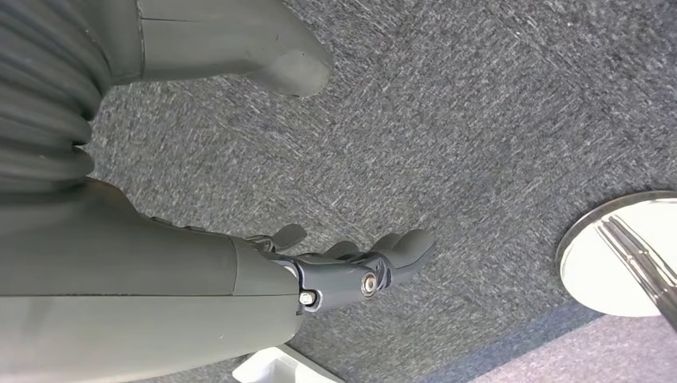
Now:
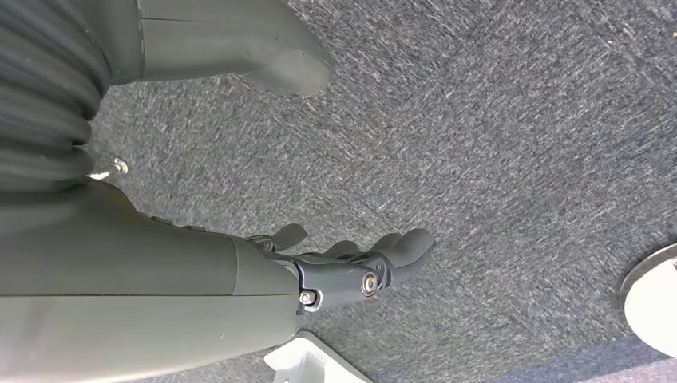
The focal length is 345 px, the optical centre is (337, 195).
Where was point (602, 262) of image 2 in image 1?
[537, 234]
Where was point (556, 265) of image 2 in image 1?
[499, 242]
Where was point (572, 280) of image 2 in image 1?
[514, 254]
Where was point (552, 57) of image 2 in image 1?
[472, 49]
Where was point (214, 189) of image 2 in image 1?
[164, 202]
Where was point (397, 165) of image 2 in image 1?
[344, 160]
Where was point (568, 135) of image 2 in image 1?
[494, 119]
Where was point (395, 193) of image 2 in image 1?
[345, 188]
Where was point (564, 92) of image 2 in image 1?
[486, 80]
